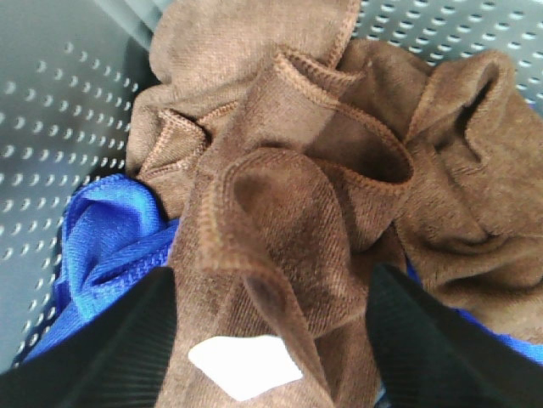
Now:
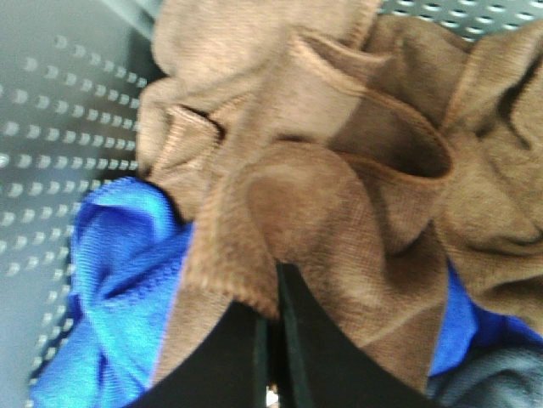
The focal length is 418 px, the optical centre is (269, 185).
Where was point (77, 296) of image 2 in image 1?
[63, 284]
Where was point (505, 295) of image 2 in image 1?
[455, 290]
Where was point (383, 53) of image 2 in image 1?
[356, 73]
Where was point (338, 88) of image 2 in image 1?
[315, 101]
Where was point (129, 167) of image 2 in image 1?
[118, 165]
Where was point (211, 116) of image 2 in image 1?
[199, 121]
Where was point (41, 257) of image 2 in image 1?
[34, 245]
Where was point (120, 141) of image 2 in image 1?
[113, 141]
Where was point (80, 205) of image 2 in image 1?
[72, 198]
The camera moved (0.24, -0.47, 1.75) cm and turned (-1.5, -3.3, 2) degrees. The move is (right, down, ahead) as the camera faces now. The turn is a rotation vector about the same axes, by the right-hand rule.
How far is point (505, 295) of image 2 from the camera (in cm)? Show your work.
In image 1: (455, 290)
Lens distortion: small
With the camera's turn undone = (455, 290) rotated by (1.5, 3.3, -2) degrees = (487, 274)
Parallax in y = 274 - 295 = -21 px
Pixels from centre = 274 - 185 = 89 px
Depth = (focal length * move down - pixels from centre * move ahead) / parallax = (418 * (-0.47) - 89 * 1.75) / (-21) = (-196.46 - 155.75) / (-21) = -352.21 / (-21) = 16.8 cm
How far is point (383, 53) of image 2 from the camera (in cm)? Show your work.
In image 1: (356, 73)
Lens distortion: small
With the camera's turn undone = (356, 73) rotated by (1.5, 3.3, -2) degrees = (378, 56)
Parallax in x = 378 - 383 = -5 px, too small to triangulate
Estimated depth ≈ 16.2 cm
